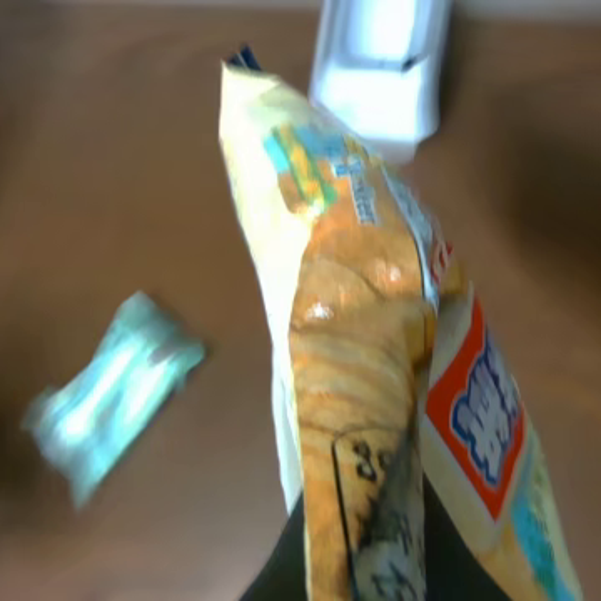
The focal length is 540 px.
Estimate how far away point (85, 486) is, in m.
0.423
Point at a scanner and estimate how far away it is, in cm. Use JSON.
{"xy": [378, 59], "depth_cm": 39.4}
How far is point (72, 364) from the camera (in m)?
0.456
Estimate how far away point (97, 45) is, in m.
0.559
